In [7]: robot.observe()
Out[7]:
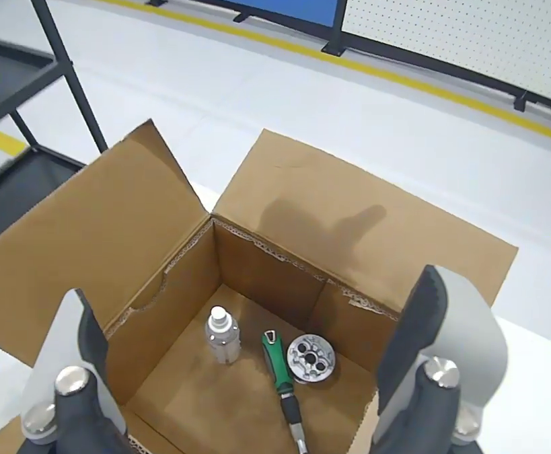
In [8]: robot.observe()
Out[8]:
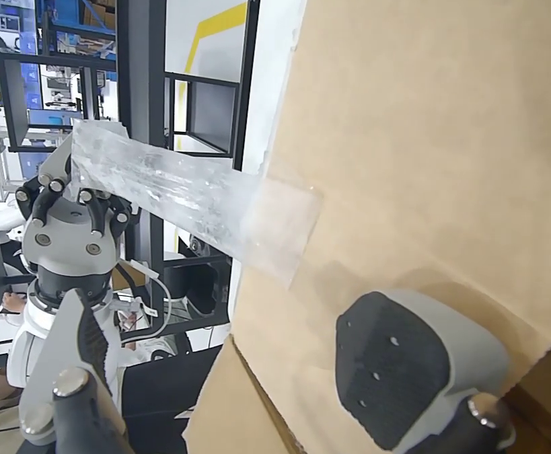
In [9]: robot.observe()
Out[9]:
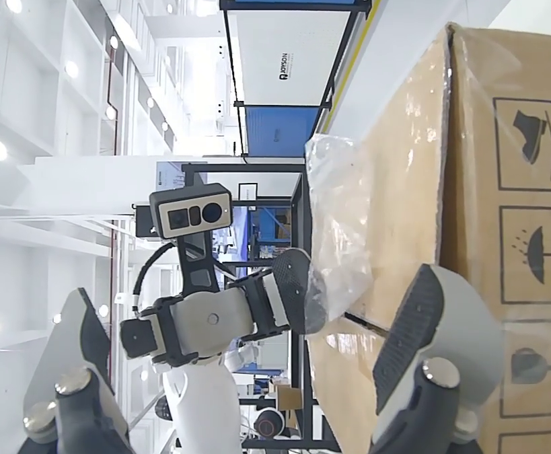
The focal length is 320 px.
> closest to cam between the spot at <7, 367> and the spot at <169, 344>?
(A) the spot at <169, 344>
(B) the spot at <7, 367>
A
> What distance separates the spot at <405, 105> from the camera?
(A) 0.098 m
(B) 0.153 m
B
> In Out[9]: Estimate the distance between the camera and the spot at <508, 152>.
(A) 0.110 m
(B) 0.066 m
A
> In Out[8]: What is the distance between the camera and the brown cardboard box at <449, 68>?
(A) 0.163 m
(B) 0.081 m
B
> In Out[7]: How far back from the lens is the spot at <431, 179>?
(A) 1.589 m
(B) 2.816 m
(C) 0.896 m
A
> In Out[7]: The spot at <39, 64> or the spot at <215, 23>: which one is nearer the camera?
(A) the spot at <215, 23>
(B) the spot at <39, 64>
B
